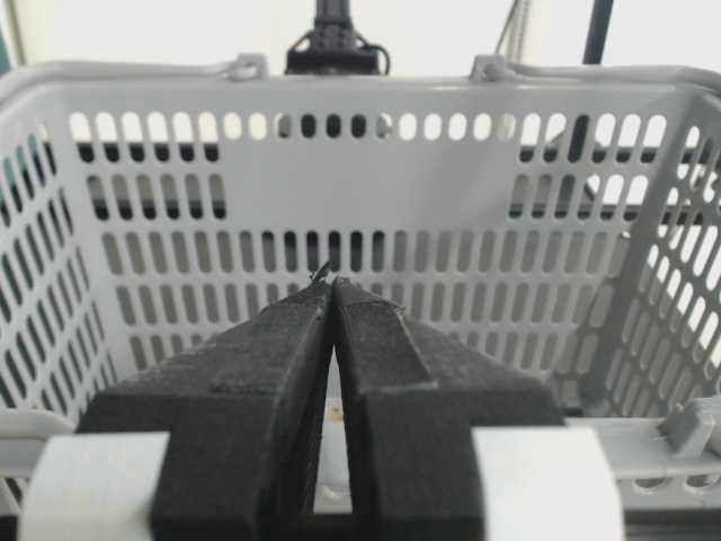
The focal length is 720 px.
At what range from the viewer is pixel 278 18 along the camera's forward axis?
1.10 meters

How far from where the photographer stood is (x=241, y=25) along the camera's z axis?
111.0 cm

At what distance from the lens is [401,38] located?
110.8cm

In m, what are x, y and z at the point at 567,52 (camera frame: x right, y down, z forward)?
(0.345, -0.335, 1.124)

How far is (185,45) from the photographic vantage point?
3.723ft

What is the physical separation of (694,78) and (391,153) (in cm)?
17.6

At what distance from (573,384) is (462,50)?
2.276ft

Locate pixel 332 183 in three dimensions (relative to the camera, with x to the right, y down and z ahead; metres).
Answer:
(-0.009, -0.050, 0.438)

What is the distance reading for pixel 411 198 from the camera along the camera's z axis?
1.464 feet

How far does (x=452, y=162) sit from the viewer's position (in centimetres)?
43.2

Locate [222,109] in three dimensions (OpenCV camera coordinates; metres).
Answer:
(-0.070, -0.087, 0.399)

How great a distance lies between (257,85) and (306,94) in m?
0.03

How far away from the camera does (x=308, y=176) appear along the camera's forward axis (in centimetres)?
43.5

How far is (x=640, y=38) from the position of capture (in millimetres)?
1141

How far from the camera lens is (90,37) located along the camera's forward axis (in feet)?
3.75

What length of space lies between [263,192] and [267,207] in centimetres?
1.1
